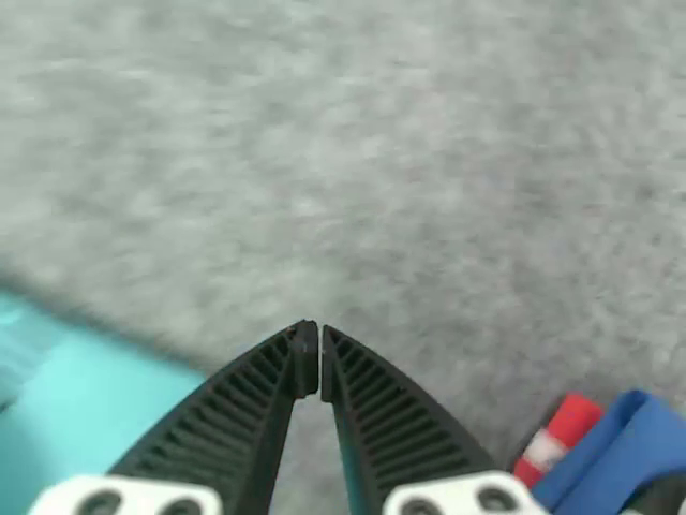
- direct distance the red garment at 557,430–the blue garment at 622,452: 25 mm
- the blue garment at 622,452 camera range: 140 mm
- point 571,338 ↔ point 486,262 distance: 43 mm
- the red garment at 557,430 depth estimate: 163 mm
- direct distance point 66,71–point 86,232: 43 mm
